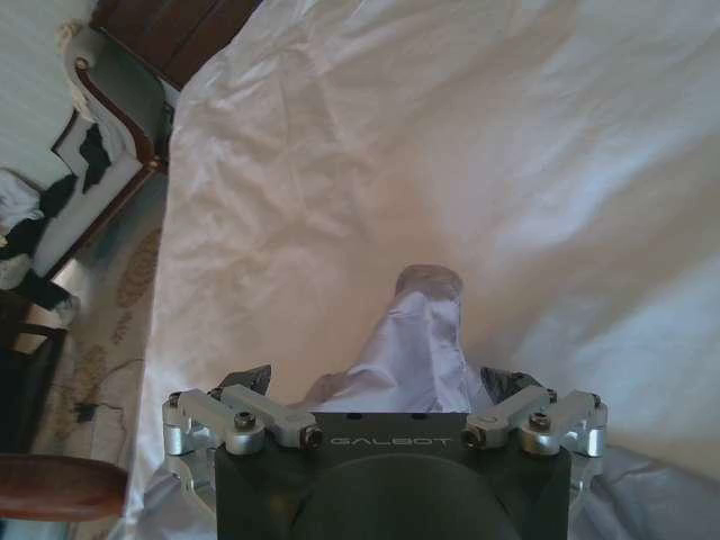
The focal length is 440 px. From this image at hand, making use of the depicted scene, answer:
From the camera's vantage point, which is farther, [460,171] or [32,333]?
[32,333]

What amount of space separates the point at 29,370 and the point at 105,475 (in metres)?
3.151

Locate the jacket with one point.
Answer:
[422, 338]

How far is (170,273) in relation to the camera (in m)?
0.843

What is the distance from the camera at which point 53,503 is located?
2.276ft

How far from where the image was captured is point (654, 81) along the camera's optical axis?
0.368m

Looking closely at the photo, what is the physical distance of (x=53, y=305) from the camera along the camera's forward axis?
129.81 inches

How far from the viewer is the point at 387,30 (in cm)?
72.0

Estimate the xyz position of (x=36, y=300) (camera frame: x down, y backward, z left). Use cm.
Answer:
(20.8, -321.0, 234.3)

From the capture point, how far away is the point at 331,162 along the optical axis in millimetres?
645

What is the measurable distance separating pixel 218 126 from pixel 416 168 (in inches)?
27.39

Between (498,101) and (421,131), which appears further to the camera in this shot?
(421,131)

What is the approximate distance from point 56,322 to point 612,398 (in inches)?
154.68

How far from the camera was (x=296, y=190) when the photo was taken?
0.669 m

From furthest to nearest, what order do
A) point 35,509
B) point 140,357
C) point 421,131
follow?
point 140,357 → point 35,509 → point 421,131

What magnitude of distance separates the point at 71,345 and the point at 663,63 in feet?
11.703

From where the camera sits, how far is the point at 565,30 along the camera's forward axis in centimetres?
45.4

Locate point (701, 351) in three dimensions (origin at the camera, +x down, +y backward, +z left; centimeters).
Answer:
(5.0, -27.7, -22.0)
